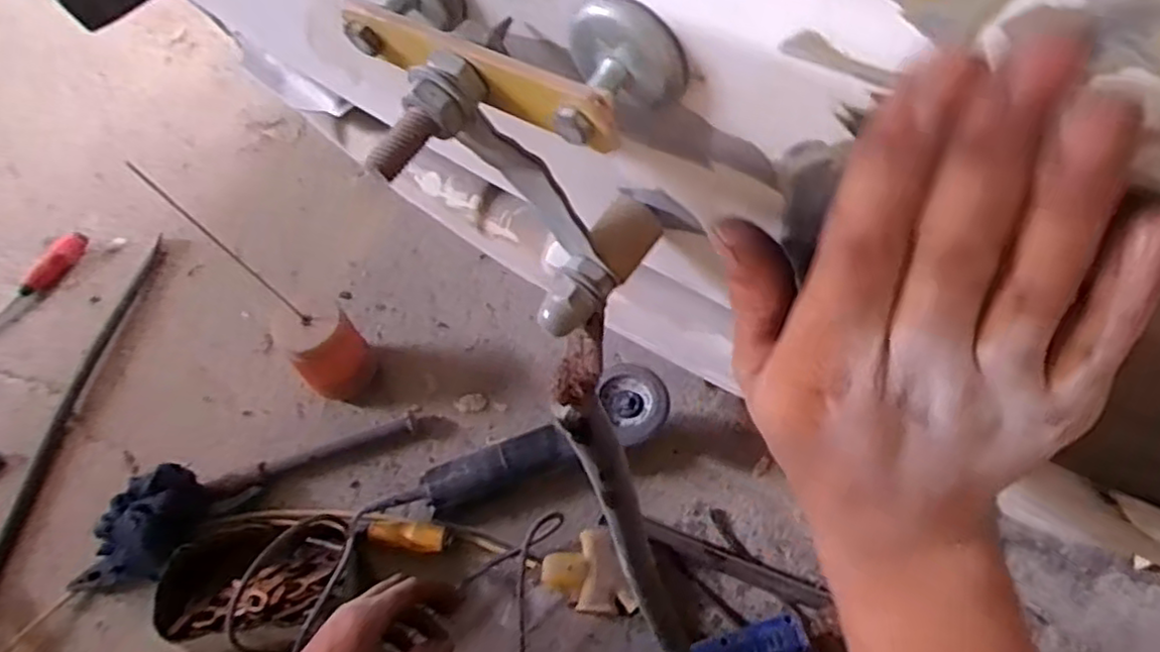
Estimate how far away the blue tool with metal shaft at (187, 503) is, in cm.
78.6
